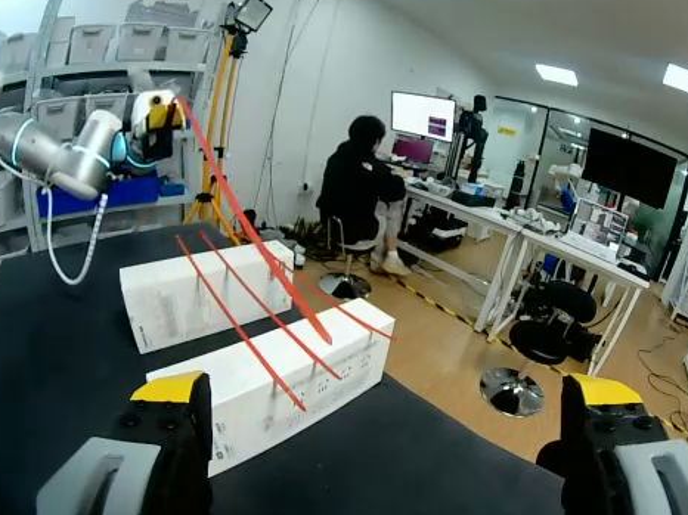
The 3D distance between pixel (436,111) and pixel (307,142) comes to 1.3 meters.
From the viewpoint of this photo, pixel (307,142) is 2.9 meters away.
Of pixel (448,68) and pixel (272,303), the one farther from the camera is pixel (448,68).
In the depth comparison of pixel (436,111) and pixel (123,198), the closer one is pixel (123,198).
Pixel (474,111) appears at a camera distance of 2.9 meters.
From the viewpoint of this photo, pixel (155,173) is 1.7 meters away.
